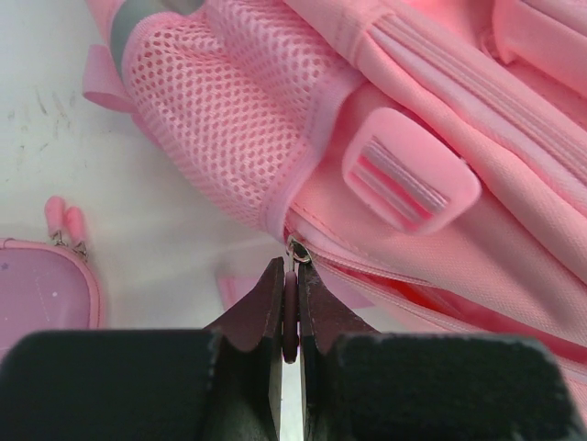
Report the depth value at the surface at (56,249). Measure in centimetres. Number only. 20.9
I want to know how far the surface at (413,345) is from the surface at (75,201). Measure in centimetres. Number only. 26.1
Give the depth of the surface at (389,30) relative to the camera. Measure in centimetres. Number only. 10.4
